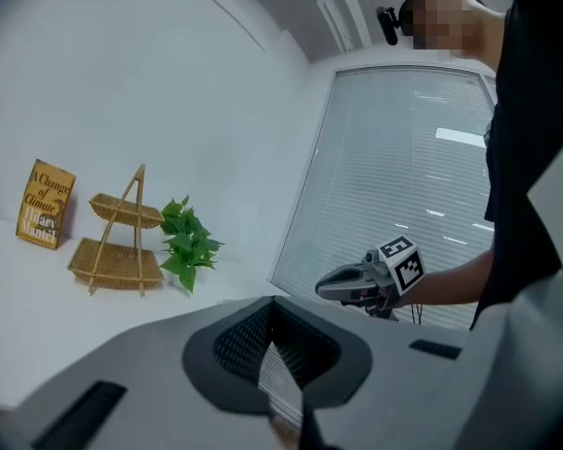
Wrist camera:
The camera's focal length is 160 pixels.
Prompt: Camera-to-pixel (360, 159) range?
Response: 75.2 cm.

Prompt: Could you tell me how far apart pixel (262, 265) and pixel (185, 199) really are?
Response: 58.4 cm.

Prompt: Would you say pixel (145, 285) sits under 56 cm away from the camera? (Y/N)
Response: Y.

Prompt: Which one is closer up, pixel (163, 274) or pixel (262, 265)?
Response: Pixel (163, 274).

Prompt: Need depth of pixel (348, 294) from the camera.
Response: 24.8 cm.

